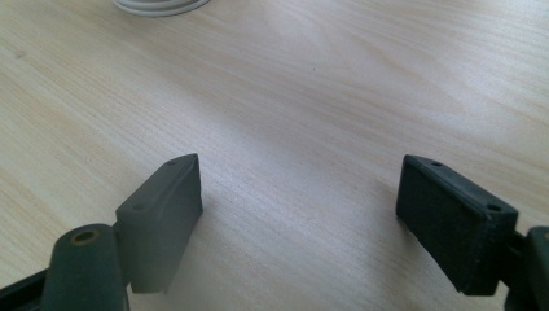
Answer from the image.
Comparing the point at <153, 31> with the point at <448, 83>, the nearer to the camera is the point at <448, 83>.
The point at <412, 118> is at a depth of 125 millimetres.
The camera sees the point at <197, 188> at a depth of 88 millimetres.
Looking through the camera, the point at <214, 143> is about 120 millimetres away.
